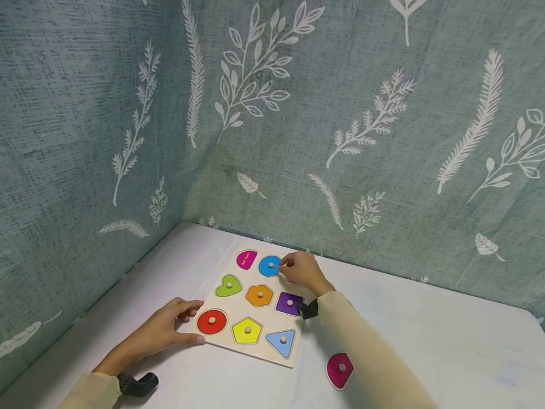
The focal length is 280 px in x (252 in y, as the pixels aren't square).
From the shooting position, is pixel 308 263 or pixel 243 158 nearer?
pixel 308 263

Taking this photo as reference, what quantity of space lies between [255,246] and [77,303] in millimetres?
417

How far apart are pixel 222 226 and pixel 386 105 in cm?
56.4

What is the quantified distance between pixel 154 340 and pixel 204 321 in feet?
0.369

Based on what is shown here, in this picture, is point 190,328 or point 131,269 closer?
point 190,328

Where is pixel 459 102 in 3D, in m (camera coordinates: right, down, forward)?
(0.372, -0.225, 0.528)

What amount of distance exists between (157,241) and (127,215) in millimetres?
245

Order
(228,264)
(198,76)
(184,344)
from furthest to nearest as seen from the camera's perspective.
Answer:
(228,264)
(198,76)
(184,344)

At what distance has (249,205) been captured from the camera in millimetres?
786

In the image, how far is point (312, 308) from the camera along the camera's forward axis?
55.0 centimetres

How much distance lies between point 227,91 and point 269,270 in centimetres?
48.5

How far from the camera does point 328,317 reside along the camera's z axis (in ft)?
1.609

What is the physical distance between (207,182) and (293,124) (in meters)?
0.303

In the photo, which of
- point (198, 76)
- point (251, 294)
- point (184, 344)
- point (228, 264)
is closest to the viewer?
point (184, 344)

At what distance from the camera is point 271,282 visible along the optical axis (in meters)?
0.668

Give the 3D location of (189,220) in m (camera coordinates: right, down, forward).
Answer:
(-0.249, 0.053, 0.844)

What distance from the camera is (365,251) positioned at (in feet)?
2.426

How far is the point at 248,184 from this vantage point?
757mm

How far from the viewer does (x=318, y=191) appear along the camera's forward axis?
2.300ft

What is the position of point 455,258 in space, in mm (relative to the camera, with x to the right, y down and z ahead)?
(468, 155, 681)

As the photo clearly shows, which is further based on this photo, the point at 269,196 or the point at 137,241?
the point at 269,196

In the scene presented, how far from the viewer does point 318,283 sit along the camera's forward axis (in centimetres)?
56.2

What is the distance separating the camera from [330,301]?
498mm
